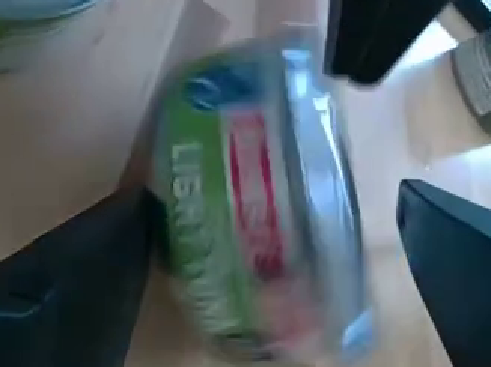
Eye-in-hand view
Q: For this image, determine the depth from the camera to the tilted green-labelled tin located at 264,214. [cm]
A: 9.3 cm
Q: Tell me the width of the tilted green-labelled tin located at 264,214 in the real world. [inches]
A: 1.6 in
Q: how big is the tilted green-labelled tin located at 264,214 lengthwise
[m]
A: 0.067 m
